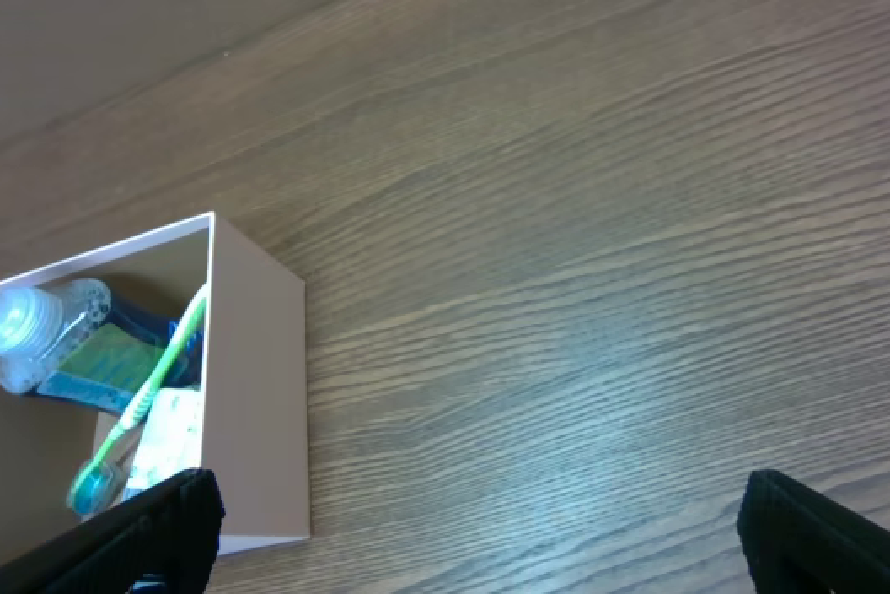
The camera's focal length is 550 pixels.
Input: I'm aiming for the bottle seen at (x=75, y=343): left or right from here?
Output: Left
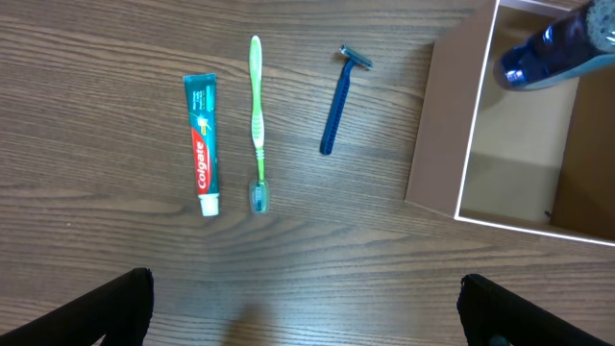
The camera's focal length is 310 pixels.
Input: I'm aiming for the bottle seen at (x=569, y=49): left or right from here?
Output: Right
